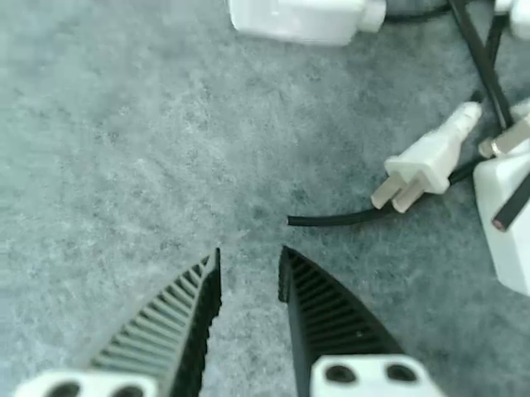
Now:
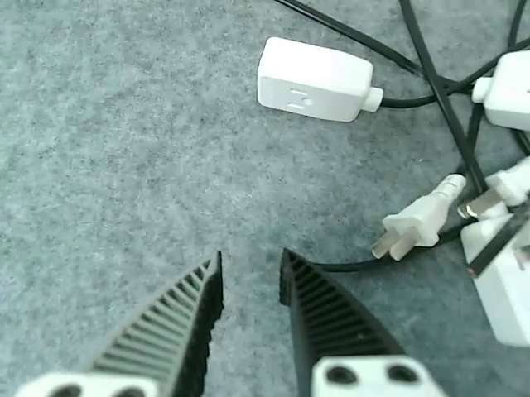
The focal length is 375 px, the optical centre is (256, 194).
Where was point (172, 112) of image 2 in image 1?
[127, 45]
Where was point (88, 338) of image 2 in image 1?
[68, 313]
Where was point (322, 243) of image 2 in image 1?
[315, 191]
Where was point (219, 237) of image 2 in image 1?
[199, 195]
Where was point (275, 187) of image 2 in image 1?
[259, 131]
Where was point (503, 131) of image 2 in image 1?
[524, 45]
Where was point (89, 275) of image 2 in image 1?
[58, 245]
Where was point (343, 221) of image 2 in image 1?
[339, 165]
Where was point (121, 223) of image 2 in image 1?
[85, 185]
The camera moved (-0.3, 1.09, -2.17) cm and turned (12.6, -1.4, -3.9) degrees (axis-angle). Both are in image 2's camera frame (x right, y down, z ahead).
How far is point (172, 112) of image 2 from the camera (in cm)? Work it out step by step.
In image 1: (127, 45)
Lens distortion: small
Without the rotation = (127, 45) rotated by (-12.6, 1.4, 3.9) degrees = (152, 127)
Parallax in x = 152 - 172 = -20 px
Pixels from centre = 152 - 256 = -104 px
Depth = (focal length × move right - pixels from centre × move ahead) / parallax = (375 × (-0.3) - (-104) × (-2.17)) / (-20) = (-112.5 - 225.68) / (-20) = -338.18 / (-20) = 16.9 cm
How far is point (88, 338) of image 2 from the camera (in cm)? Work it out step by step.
In image 1: (68, 313)
Lens distortion: small
Without the rotation = (68, 313) rotated by (-12.6, 1.4, 3.9) degrees = (51, 395)
Parallax in y = 395 - 338 = 57 px
Pixels from centre = 395 - 194 = 201 px
Depth = (focal length × move down - pixels from centre × move ahead) / parallax = (375 × 1.09 - 201 × (-2.17)) / 57 = (408.75 - (-436.17)) / 57 = 844.92 / 57 = 14.8 cm
